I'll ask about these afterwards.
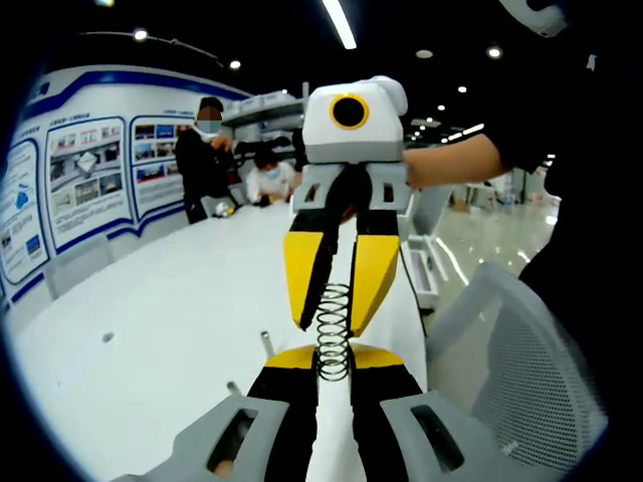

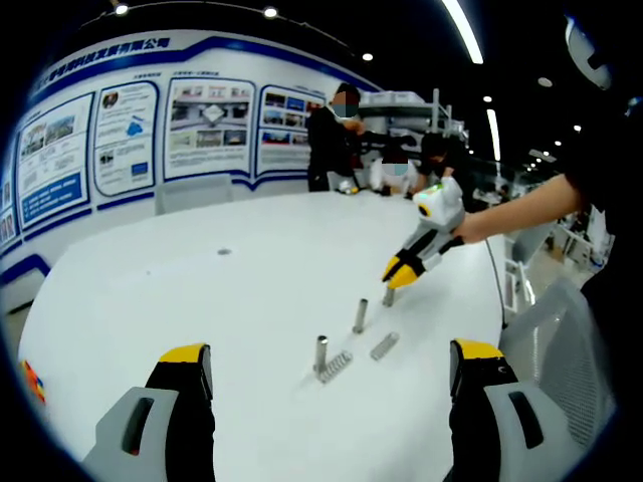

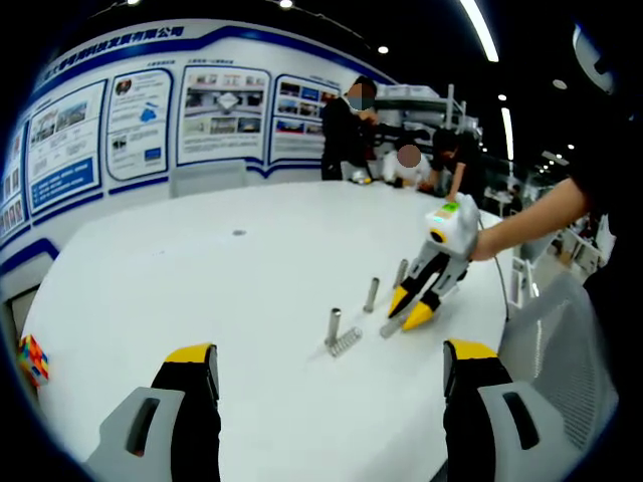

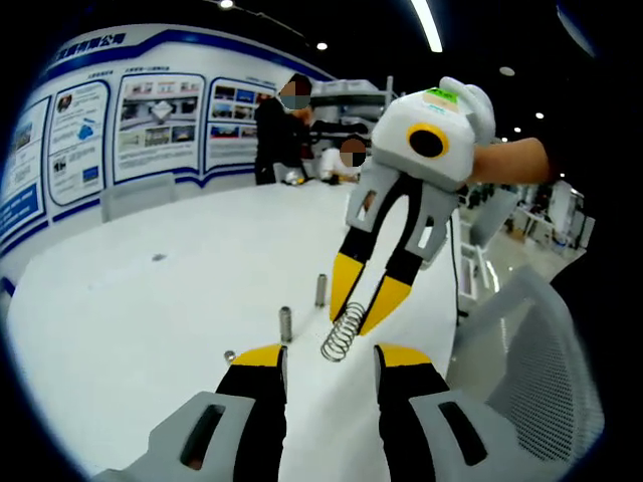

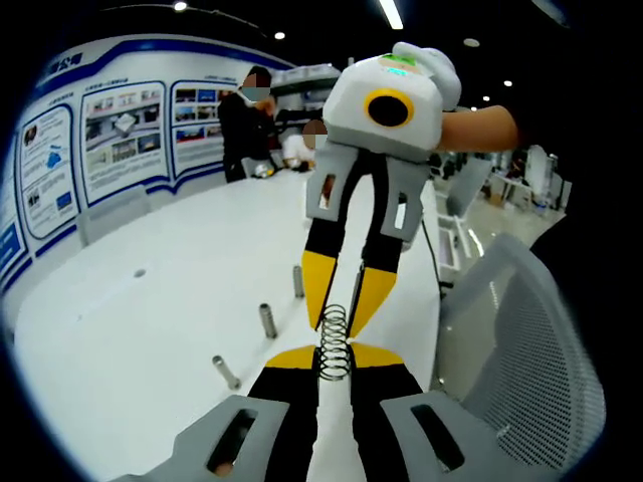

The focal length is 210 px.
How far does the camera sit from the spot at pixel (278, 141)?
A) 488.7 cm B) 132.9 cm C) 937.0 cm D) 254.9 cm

D

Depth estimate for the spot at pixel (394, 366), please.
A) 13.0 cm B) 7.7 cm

B

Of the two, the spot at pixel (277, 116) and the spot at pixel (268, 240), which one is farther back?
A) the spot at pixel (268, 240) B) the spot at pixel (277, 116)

B

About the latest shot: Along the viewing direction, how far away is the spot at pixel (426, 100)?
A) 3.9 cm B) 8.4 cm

B

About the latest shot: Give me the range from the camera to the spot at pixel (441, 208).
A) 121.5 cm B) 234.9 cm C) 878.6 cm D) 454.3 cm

A

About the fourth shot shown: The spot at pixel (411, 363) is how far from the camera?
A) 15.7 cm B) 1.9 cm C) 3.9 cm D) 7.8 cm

D

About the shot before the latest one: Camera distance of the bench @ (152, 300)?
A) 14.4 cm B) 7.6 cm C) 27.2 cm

C

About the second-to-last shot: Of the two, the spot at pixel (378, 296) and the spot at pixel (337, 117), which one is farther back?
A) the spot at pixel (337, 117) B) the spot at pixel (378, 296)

A

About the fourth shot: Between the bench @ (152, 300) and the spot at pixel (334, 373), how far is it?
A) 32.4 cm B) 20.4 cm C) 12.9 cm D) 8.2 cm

A

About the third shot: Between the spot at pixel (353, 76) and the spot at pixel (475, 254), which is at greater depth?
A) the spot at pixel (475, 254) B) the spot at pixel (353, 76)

B

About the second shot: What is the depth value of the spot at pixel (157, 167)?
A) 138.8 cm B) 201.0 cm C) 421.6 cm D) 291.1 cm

A

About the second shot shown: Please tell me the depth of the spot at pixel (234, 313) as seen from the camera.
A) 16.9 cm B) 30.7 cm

B

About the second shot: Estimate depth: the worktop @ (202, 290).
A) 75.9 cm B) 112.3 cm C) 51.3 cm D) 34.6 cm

D

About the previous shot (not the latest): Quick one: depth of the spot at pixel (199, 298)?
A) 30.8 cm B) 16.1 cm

A

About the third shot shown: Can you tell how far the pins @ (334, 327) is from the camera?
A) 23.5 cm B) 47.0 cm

A

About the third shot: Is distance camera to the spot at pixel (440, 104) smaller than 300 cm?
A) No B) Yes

B

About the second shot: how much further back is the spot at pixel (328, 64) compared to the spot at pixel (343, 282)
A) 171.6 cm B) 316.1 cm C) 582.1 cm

A

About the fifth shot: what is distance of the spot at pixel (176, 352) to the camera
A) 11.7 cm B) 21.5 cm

B

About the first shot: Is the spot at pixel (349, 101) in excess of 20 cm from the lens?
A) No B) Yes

A

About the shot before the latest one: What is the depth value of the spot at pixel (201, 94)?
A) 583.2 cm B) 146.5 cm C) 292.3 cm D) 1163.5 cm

B

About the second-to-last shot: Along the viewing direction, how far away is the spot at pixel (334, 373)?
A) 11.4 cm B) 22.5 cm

B

